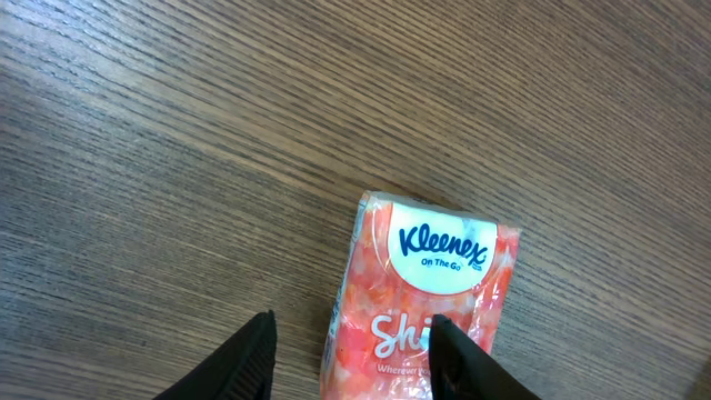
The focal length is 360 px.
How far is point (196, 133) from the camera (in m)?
0.12
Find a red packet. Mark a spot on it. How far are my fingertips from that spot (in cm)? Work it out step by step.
Where the fingertips would meet: at (351, 331), depth ≈ 9.5 cm
Red packet: at (433, 256), depth ≈ 10.9 cm
Forward = object depth − fingertip depth = 10.9 − 9.5 = 1.4 cm
Right of the fingertips ≈ 2.5 cm
Down from the fingertips ≈ -1.8 cm
Distance = √(forward² + right² + down²) = √(1.4² + 2.5² + (-1.8)²) = 3.4 cm
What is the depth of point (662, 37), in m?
0.16
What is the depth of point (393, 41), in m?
0.13
